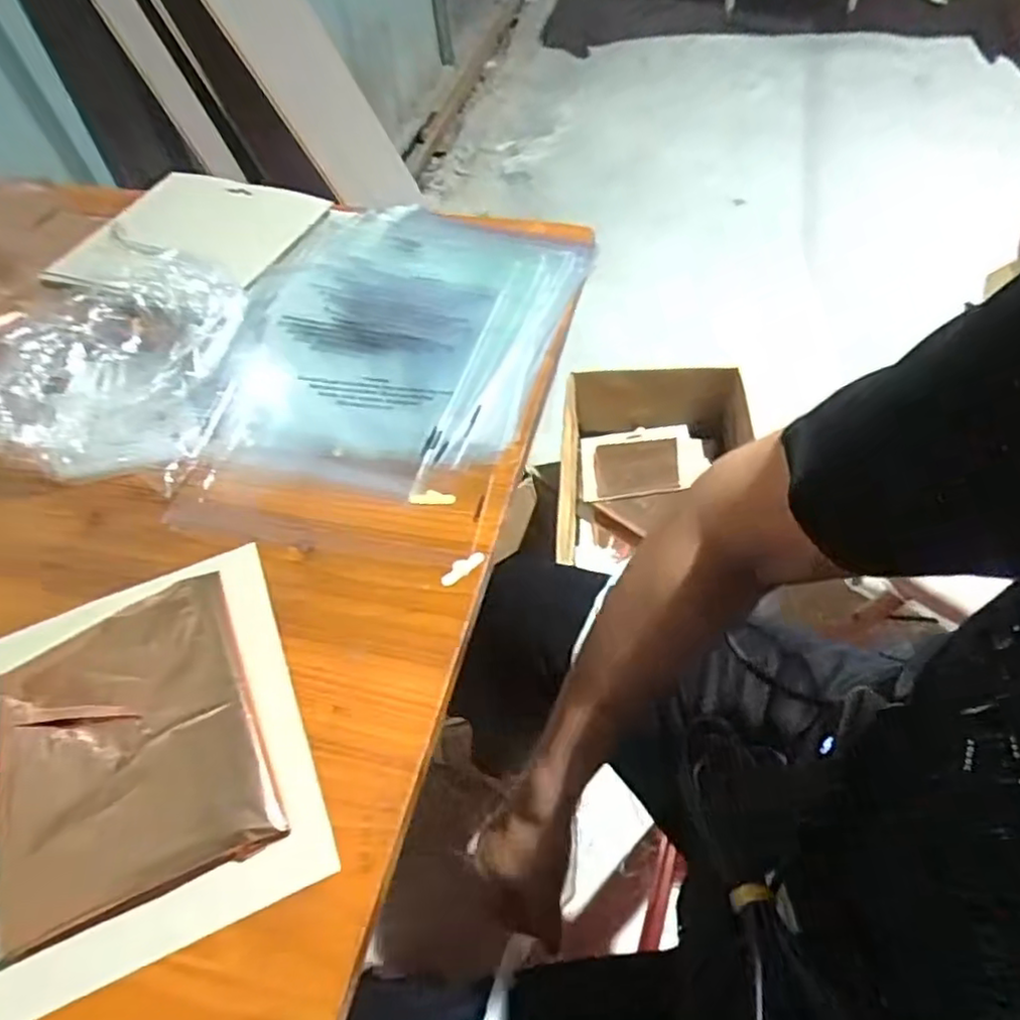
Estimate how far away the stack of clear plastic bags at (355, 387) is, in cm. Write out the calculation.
Endpoints: (426, 209), (308, 549)
Physical size ~ 25.7 cm
Size in pixels = sqrt((426 - 308)**2 + (549 - 209)**2) = 360 px
Focal length ~ 660 px
Depth = focal length * physical size / size in pixels = 660 * 25.7 / 360 = 47.1 cm
